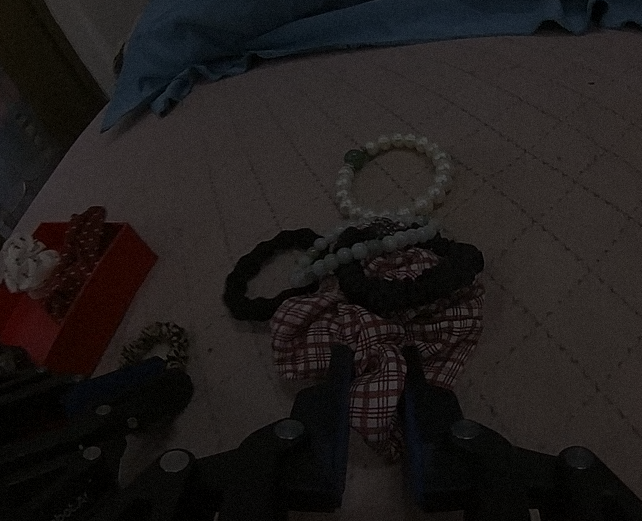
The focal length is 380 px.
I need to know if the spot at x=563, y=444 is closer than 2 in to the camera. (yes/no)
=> no
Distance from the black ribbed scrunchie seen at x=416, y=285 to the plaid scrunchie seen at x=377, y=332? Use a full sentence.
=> The Euclidean distance from the plaid scrunchie seen at x=377, y=332 to the black ribbed scrunchie seen at x=416, y=285 measures 0.8 in.
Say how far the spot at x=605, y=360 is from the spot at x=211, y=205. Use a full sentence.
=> The actual distance between the spot at x=605, y=360 and the spot at x=211, y=205 is close to 9.7 in.
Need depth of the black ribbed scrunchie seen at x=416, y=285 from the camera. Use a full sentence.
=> Relative to the camera, the black ribbed scrunchie seen at x=416, y=285 sits at a depth of 4.7 in.
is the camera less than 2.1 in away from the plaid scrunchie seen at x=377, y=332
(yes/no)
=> no
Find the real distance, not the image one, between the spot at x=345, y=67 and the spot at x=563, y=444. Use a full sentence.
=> A string stretched from the spot at x=345, y=67 to the spot at x=563, y=444 would measure 13.3 in.
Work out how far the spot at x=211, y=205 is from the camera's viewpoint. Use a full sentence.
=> The spot at x=211, y=205 appears at a camera distance of 10.0 in.
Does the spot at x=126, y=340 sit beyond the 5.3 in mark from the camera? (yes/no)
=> yes
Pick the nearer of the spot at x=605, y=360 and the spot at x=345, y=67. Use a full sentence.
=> Of the spot at x=605, y=360 and the spot at x=345, y=67, the lower depth value goes to the spot at x=605, y=360.
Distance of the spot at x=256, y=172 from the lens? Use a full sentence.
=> The depth of the spot at x=256, y=172 is 10.1 in.
